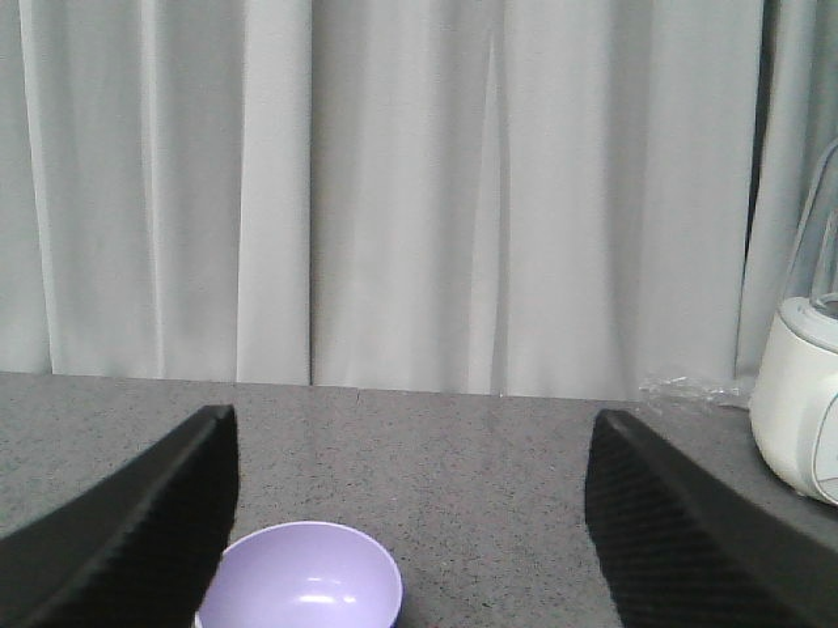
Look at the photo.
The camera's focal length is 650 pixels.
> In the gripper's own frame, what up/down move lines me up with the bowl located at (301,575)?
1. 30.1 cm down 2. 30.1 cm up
1
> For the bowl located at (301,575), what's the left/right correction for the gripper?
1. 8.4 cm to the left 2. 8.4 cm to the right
1
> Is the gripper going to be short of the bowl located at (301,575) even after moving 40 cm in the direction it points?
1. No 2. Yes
1
